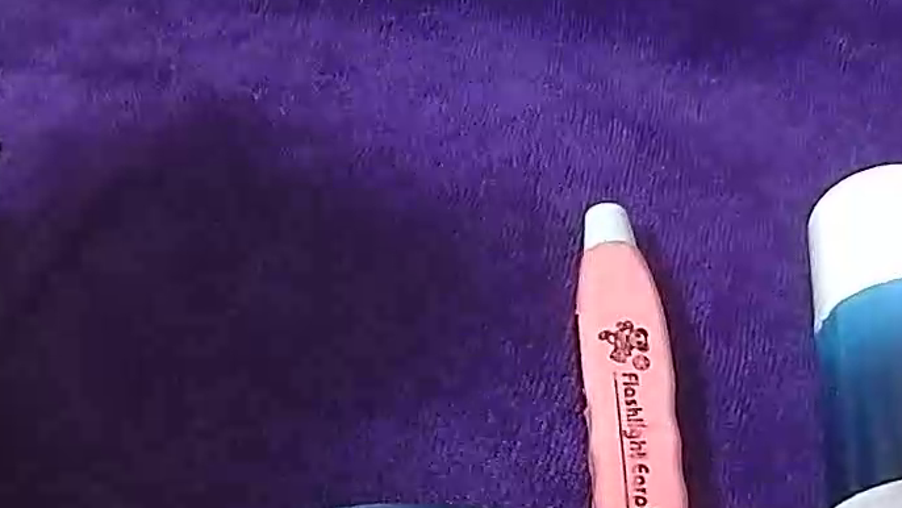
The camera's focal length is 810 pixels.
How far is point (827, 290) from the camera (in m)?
0.13
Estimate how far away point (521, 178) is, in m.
0.17
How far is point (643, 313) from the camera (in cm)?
14.1
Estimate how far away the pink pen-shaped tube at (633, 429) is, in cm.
13.5
